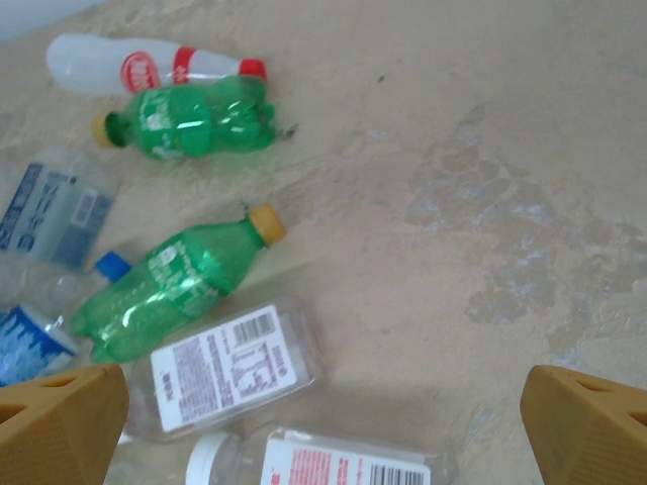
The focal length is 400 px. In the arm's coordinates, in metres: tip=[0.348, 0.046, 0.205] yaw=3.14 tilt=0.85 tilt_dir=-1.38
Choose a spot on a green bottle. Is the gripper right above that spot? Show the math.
Green bottle: at (183, 278)
Going straight down, the gripper lands at: (385, 388)
Error right in the image ≈ -0.123 m
Error up in the image ≈ 0.067 m
Image right, in the arm's axes = (cos(yaw), sin(yaw)) = (cos(3.14), sin(3.14)) = (-1.000, 0.002)
Image up, in the arm's axes = (-sin(yaw), cos(yaw)) = (-0.002, -1.000)
Move = error right · image right + error up · image up = -0.123 · (-1.000, 0.002) + 0.067 · (-0.002, -1.000) = (0.123, -0.067) m
New position = tip + move = (0.348, 0.046) + (0.123, -0.067) = (0.471, -0.021) m
Distance to move = √(0.123² + (-0.067)²) = 0.140 m
Lined up (within 0.02 m)? 0.140 ≥ 0.02, so no
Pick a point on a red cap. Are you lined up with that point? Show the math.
Red cap: at (250, 66)
Going straight down, the gripper lands at: (385, 388)
Error right in the image ≈ -0.101 m
Error up in the image ≈ 0.265 m
Image right, in the arm's axes = (cos(yaw), sin(yaw)) = (cos(3.14), sin(3.14)) = (-1.000, 0.002)
Image up, in the arm's axes = (-sin(yaw), cos(yaw)) = (-0.002, -1.000)
Move = error right · image right + error up · image up = -0.101 · (-1.000, 0.002) + 0.265 · (-0.002, -1.000) = (0.100, -0.265) m
New position = tip + move = (0.348, 0.046) + (0.100, -0.265) = (0.448, -0.219) m
Distance to move = √(0.100² + (-0.265)²) = 0.283 m
Lined up (within 0.02 m)? 0.283 ≥ 0.02, so no
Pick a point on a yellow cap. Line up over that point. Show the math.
Yellow cap: at (264, 217)
Going straight down, the gripper lands at: (385, 388)
Error right in the image ≈ -0.076 m
Error up in the image ≈ 0.113 m
Image right, in the arm's axes = (cos(yaw), sin(yaw)) = (cos(3.14), sin(3.14)) = (-1.000, 0.002)
Image up, in the arm's axes = (-sin(yaw), cos(yaw)) = (-0.002, -1.000)
Move = error right · image right + error up · image up = -0.076 · (-1.000, 0.002) + 0.113 · (-0.002, -1.000) = (0.076, -0.113) m
New position = tip + move = (0.348, 0.046) + (0.076, -0.113) = (0.424, -0.067) m
Distance to move = √(0.076² + (-0.113)²) = 0.136 m
Lined up before moving (within 0.02 m)? 0.136 ≥ 0.02, so no
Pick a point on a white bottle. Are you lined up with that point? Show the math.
White bottle: at (86, 63)
Going straight down, the gripper lands at: (385, 388)
Error right in the image ≈ -0.256 m
Error up in the image ≈ 0.282 m
Image right, in the arm's axes = (cos(yaw), sin(yaw)) = (cos(3.14), sin(3.14)) = (-1.000, 0.002)
Image up, in the arm's axes = (-sin(yaw), cos(yaw)) = (-0.002, -1.000)
Move = error right · image right + error up · image up = -0.256 · (-1.000, 0.002) + 0.282 · (-0.002, -1.000) = (0.255, -0.283) m
New position = tip + move = (0.348, 0.046) + (0.255, -0.283) = (0.603, -0.237) m
Distance to move = √(0.255² + (-0.283)²) = 0.381 m
Lined up (within 0.02 m)? 0.381 ≥ 0.02, so no
